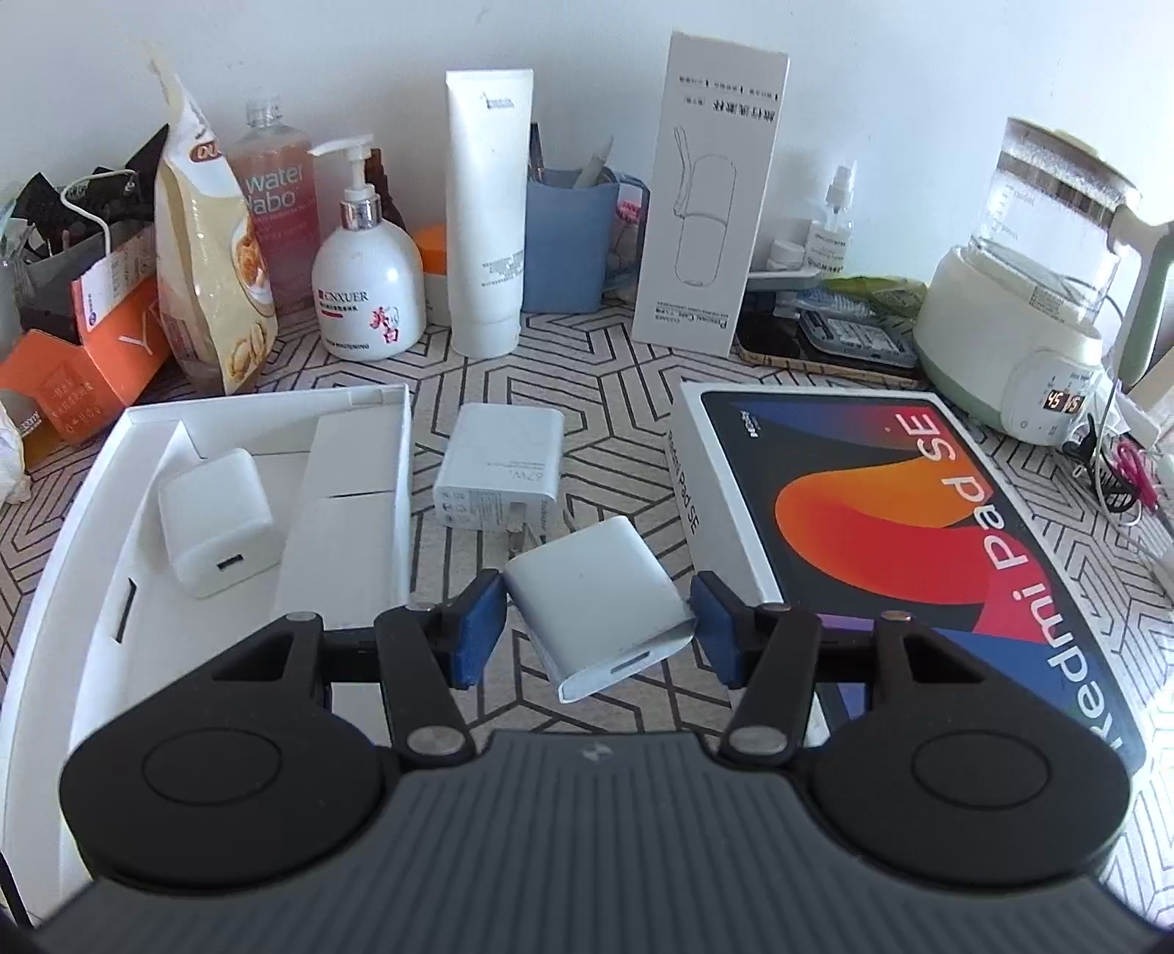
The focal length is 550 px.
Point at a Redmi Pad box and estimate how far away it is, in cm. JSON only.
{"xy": [902, 529], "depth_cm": 21.0}
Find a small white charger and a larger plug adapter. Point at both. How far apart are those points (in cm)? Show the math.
Small white charger: pixel (596, 606), depth ≈ 13.3 cm
Larger plug adapter: pixel (499, 470), depth ≈ 23.7 cm
Offset in the image plane ≈ 5.2 cm
Depth offset = 23.7 − 13.3 = 10.4 cm
Distance = √(offset in the image plane² + depth offset²) = √(5.2² + 10.4²) = 11.6 cm
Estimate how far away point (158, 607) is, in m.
0.178
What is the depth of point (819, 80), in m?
0.351
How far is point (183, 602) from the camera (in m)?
0.184
